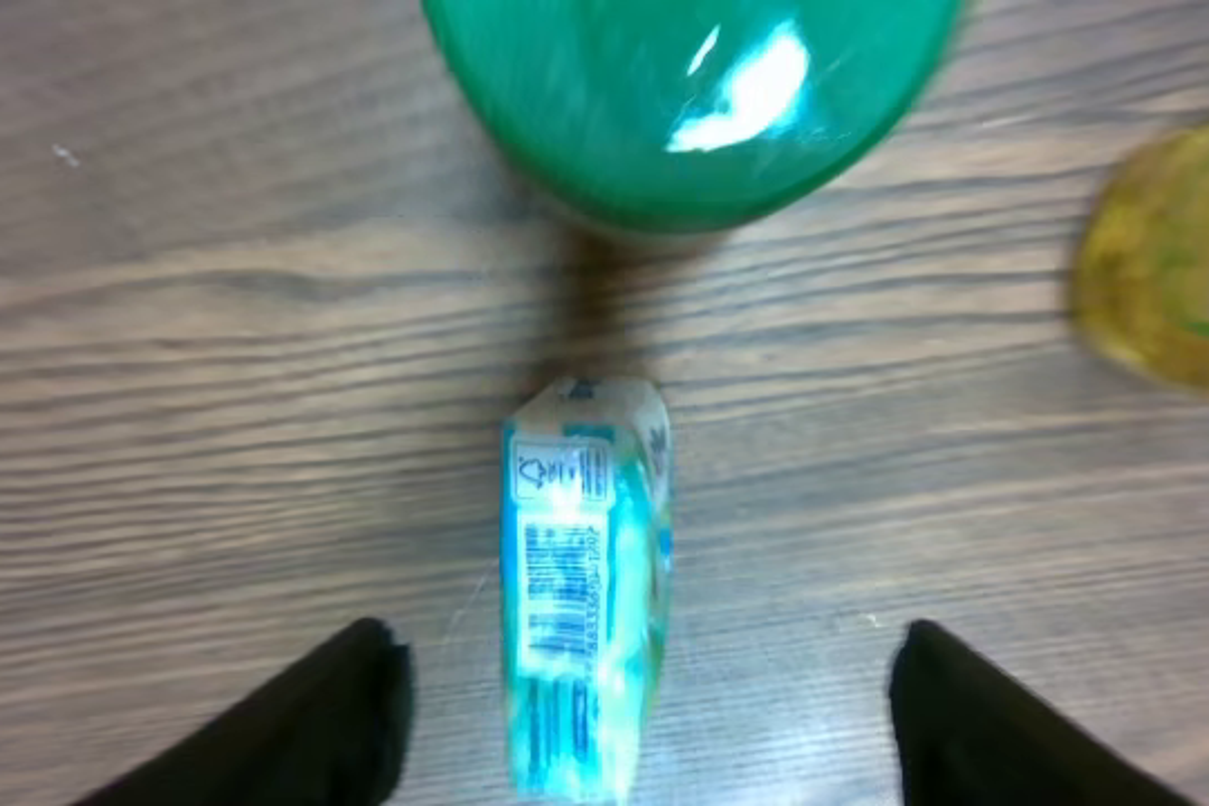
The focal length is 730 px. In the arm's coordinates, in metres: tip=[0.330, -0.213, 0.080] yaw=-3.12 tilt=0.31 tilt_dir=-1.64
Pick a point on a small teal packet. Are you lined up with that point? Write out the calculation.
Small teal packet: at (587, 536)
Going straight down, the gripper lands at: (615, 566)
Gap right in the picture ≈ -0.005 m
Gap up in the picture ≈ 0.006 m
Picture right, in the arm's axes = (cos(yaw), sin(yaw)) = (cos(-3.12), sin(-3.12)) = (-1.000, -0.022)
Picture up, in the arm's axes = (-sin(yaw), cos(yaw)) = (0.022, -1.000)
Move = gap right × picture right + gap up × picture up = -0.005 × (-1.000, -0.022) + 0.006 × (0.022, -1.000) = (0.005, -0.006) m
Goal = tip + move = (0.330, -0.213) + (0.005, -0.006) = (0.335, -0.219) m
Length of the move = √(0.005² + (-0.006)²) = 0.008 m
Lined up (within 0.02 m)? 0.008 < 0.02, so yes
